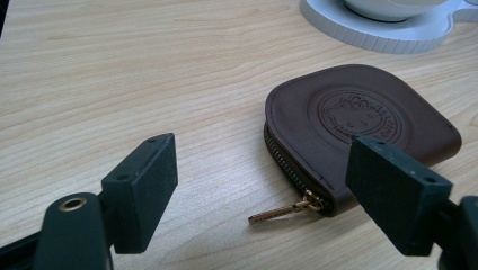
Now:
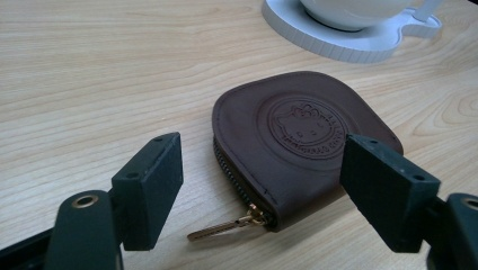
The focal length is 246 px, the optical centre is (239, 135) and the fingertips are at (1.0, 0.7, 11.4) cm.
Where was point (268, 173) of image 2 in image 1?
[323, 161]
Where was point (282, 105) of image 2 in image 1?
[331, 97]
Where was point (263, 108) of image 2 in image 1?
[312, 101]
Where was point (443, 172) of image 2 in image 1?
out of view
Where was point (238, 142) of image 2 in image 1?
[291, 132]
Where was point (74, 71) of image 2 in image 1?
[136, 75]
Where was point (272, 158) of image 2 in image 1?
[325, 147]
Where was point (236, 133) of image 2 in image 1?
[288, 124]
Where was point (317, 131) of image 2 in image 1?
[367, 121]
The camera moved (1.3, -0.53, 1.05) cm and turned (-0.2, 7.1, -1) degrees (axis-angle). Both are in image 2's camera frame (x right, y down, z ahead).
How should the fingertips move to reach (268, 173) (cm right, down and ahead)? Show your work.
In image 1: (323, 161)
Lens distortion: small
With the camera's turn undone = (323, 161) rotated by (0.2, -7.1, 1) degrees = (290, 160)
Shift in x = 290 − 268 = 22 px
Pixels from centre = 290 − 239 = 51 px
Depth = (focal length × move right − pixels from centre × move ahead) ÷ shift = (246 × 1.3 − 51 × 1.05) ÷ 22 = (319.8 − 53.55) ÷ 22 = 266.25 ÷ 22 = 12.1 cm
Right of the camera = (x − centre x) × depth ÷ focal length = (268 − 239) × 12.1 ÷ 246 = 1.4 cm
Down from the camera = (y − centre y) × depth ÷ focal length = (173 − 135) × 12.1 ÷ 246 = 1.9 cm
Offset = (right, down, depth) − fingertips = (1.4, 1.9, 12.1) − (1.0, 0.7, 11.4) = (0.4, 1.2, 0.7) cm
Is that point where the fingertips would close? maybe
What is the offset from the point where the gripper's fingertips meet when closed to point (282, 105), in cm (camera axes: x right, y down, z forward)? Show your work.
In image 1: (331, 97)
Lens distortion: small, but the point shifts too little to triangulate reliably
Depth by eye ≈ 15.5 cm
Right of the camera = (x − centre x) × depth ÷ focal length = (282 − 239) × 15.5 ÷ 246 = 2.7 cm
Down from the camera = (y − centre y) × depth ÷ focal length = (105 − 135) × 15.5 ÷ 246 = -1.9 cm
Offset = (right, down, depth) − fingertips = (2.7, -1.9, 15.5) − (1.0, 0.7, 11.4) = (1.7, -2.6, 4.1) cm
Is that point where the fingertips would close? no
